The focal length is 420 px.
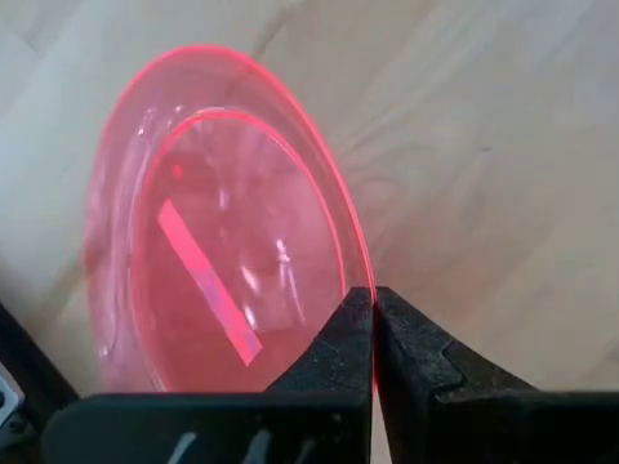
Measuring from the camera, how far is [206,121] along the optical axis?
0.552ft

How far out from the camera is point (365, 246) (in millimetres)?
171

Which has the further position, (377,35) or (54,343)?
(54,343)

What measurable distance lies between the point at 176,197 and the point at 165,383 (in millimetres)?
81

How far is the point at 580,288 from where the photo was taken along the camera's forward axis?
0.151 meters

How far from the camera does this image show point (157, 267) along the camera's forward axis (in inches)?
7.26

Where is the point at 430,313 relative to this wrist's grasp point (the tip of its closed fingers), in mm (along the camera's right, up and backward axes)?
(33, -13, -57)

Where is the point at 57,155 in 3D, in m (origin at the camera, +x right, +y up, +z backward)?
(-0.120, 0.036, -0.204)

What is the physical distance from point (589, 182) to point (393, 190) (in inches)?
2.85

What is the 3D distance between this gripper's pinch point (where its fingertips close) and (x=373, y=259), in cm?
6.3

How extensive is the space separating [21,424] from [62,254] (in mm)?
81

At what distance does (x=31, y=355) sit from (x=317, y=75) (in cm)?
19.0

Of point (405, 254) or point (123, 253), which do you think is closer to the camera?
point (405, 254)

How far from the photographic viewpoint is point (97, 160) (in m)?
0.199

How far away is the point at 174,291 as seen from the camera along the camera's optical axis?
0.181m

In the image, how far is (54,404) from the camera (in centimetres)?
20.3

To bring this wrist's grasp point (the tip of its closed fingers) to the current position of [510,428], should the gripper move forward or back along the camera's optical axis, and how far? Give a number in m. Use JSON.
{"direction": "back", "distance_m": 0.073}

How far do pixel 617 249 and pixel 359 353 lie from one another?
132 millimetres

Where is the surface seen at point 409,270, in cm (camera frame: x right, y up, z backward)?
(4.0, -1.5, -16.6)

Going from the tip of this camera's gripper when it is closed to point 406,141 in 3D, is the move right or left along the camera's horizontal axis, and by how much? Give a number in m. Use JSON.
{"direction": "right", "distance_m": 0.023}

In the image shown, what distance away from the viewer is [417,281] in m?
0.166

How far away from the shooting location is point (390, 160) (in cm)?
16.7

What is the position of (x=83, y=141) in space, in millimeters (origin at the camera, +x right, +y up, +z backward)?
(-106, 42, -200)

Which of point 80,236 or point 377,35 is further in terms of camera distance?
point 80,236
